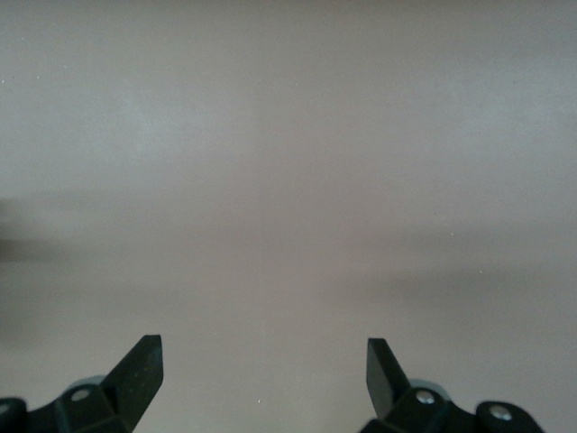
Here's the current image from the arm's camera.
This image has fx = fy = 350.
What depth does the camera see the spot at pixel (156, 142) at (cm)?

53.4 cm

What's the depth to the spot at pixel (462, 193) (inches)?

21.0 in

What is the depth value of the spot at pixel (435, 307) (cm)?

56.1 cm

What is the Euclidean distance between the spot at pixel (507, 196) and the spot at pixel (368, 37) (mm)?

319 mm

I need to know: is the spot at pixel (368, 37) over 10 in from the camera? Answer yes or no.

yes

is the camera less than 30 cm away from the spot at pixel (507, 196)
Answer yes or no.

no

